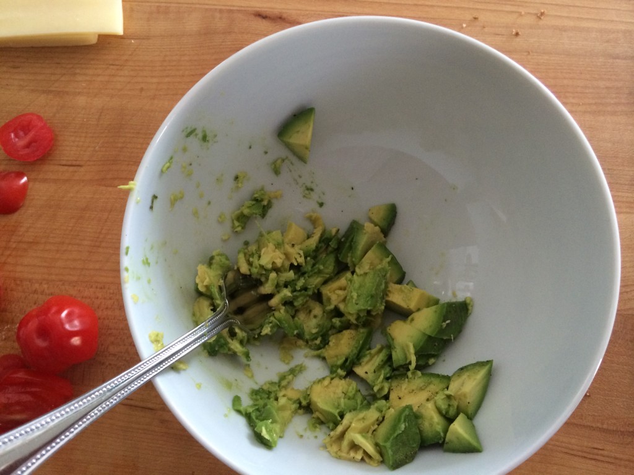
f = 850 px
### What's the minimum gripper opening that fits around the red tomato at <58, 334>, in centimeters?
3.1

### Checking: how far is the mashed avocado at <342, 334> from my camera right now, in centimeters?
31.0

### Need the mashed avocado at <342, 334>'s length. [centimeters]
11.8

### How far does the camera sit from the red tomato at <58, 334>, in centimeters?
30.6

